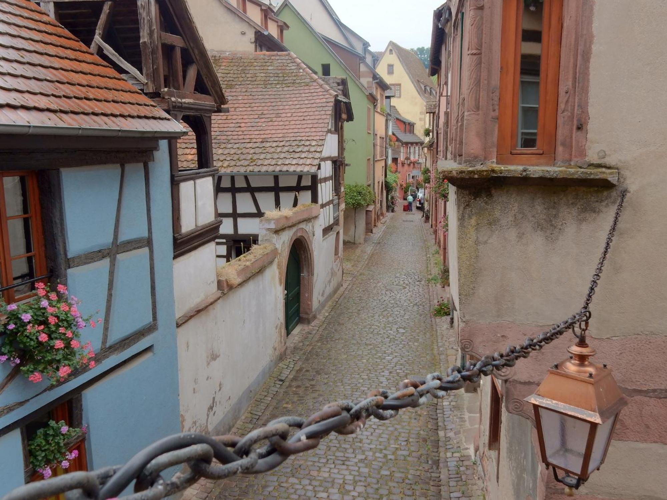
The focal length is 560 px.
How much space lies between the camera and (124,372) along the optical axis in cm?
648

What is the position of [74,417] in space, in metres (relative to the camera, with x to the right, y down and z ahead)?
(-2.66, 1.73, 5.75)

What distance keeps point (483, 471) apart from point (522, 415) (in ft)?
13.7

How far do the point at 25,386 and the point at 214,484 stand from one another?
3.90 metres

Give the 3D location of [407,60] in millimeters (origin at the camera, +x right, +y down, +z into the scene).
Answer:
(7702, -19679, 57969)

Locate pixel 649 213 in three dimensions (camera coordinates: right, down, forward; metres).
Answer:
(2.19, -0.26, 3.87)

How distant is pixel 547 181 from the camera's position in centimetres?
388

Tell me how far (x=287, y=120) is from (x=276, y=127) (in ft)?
1.35

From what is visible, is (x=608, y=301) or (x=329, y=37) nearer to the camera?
(x=608, y=301)

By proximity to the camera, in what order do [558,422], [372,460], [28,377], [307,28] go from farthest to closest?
[307,28]
[372,460]
[28,377]
[558,422]

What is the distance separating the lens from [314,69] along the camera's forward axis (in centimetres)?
2703

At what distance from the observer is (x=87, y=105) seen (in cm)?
562

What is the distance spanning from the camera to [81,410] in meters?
5.77

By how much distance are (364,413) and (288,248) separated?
36.6 ft

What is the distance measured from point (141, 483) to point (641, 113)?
12.6 ft

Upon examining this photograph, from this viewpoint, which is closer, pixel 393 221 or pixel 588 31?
pixel 588 31

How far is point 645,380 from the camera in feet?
13.3

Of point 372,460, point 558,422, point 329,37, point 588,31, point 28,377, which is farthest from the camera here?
point 329,37

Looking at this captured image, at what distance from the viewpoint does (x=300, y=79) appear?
16.4 m

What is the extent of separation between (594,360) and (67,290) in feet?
15.5

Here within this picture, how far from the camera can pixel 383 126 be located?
36219mm

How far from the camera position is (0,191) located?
4.88m

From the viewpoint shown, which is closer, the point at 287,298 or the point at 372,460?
the point at 372,460
